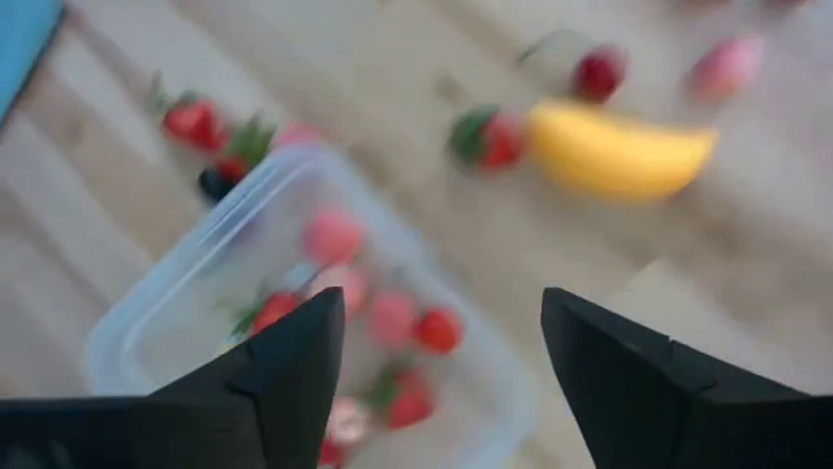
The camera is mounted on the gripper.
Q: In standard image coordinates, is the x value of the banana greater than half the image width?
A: Yes
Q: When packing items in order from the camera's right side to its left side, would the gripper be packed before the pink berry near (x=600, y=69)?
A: No
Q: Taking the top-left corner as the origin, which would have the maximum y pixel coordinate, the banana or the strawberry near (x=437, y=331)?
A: The strawberry
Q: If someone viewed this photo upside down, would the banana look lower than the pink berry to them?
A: No
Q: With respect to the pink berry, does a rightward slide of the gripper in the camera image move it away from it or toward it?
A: Toward it
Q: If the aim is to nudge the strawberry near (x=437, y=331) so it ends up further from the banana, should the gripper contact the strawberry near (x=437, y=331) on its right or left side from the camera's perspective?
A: Right
